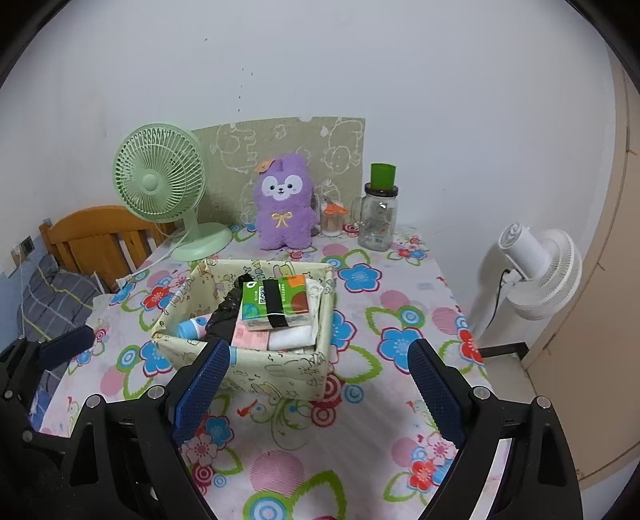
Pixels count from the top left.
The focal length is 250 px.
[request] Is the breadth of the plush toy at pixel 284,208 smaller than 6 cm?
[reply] Nope
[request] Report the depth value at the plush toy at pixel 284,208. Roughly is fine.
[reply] 51 cm
